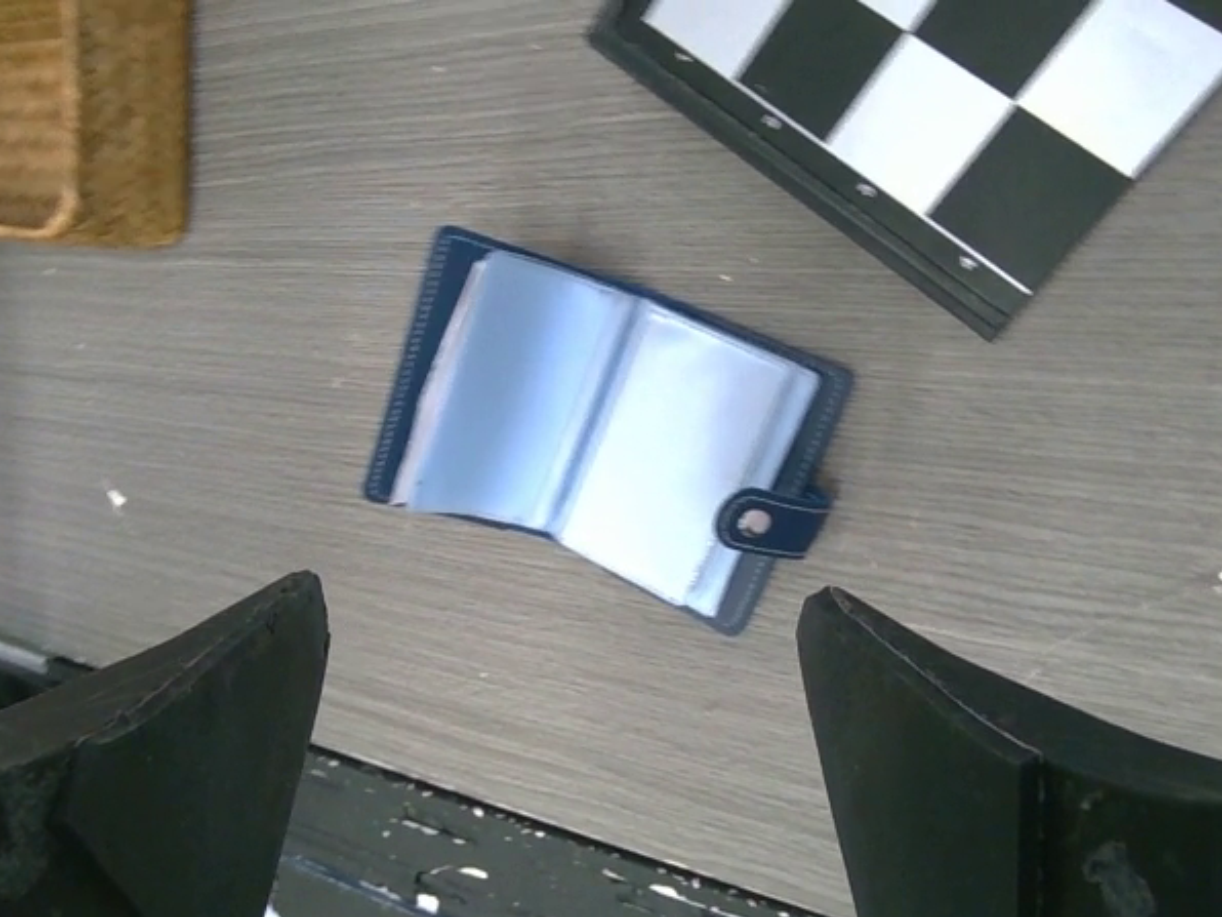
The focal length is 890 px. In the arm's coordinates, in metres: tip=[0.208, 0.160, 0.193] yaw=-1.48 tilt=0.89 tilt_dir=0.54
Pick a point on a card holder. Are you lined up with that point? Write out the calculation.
Card holder: at (607, 425)
Going straight down, the gripper lands at: (794, 508)
Error right in the picture ≈ -0.074 m
Error up in the picture ≈ 0.025 m
Picture right, in the arm's axes = (cos(yaw), sin(yaw)) = (cos(-1.48), sin(-1.48)) = (0.091, -0.996)
Picture up, in the arm's axes = (-sin(yaw), cos(yaw)) = (0.996, 0.091)
Move = error right * picture right + error up * picture up = -0.074 * (0.091, -0.996) + 0.025 * (0.996, 0.091) = (0.018, 0.076) m
New position = tip + move = (0.208, 0.160) + (0.018, 0.076) = (0.226, 0.236) m
Length of the move = sqrt(0.018^2 + 0.076^2) = 0.078 m
Lined up (within 0.02 m)? 0.078 >= 0.02, so no
